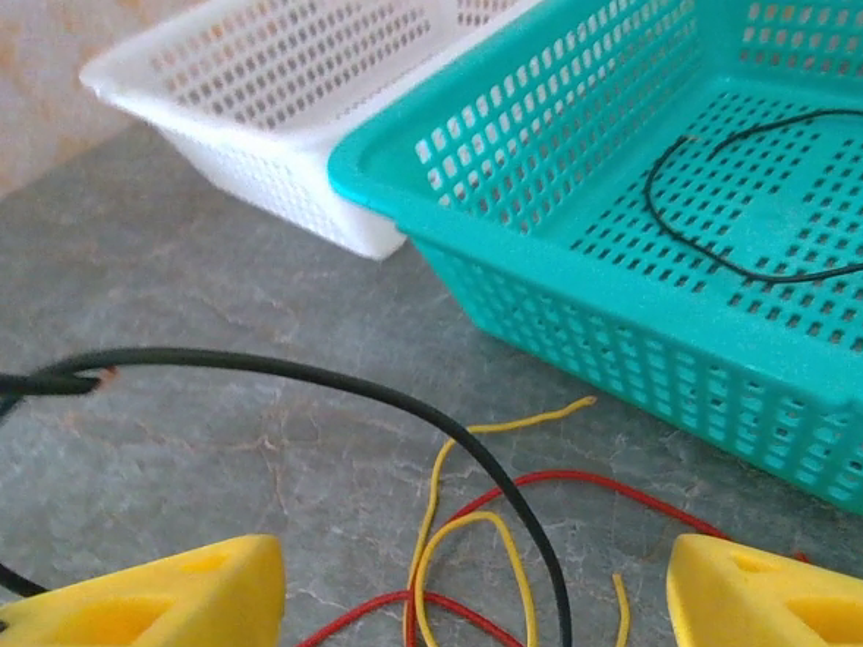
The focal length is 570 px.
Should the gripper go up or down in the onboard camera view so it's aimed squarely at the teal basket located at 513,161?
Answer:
up
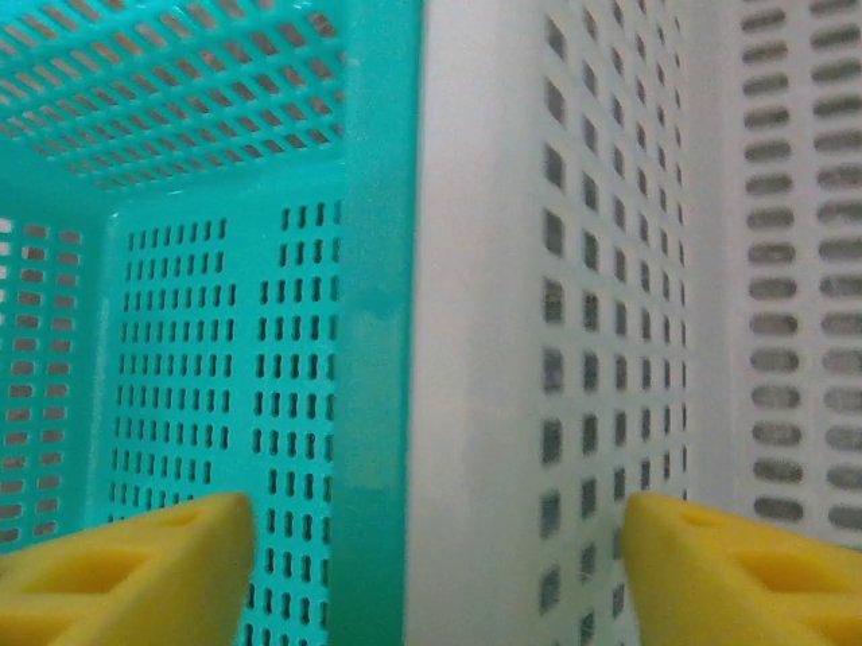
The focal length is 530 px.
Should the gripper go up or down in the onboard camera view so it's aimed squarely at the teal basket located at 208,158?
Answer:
up
